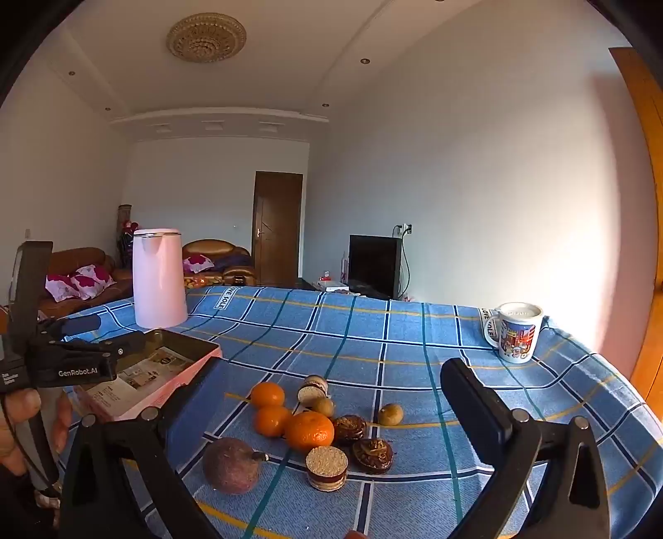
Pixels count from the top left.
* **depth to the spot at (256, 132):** 12.2ft.
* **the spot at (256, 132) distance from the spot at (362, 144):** 7.8ft.
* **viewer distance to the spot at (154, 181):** 11.0ft.
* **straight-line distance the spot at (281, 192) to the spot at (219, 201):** 3.7ft.
